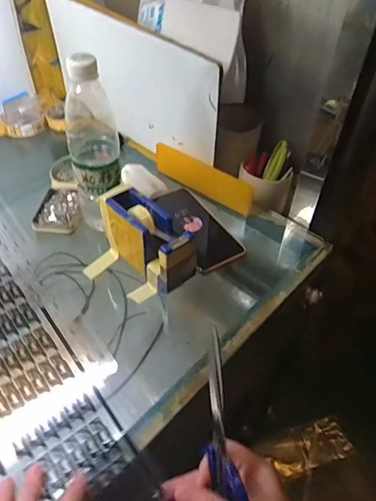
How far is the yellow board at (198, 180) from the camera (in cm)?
61.3
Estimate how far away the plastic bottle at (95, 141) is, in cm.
49.4
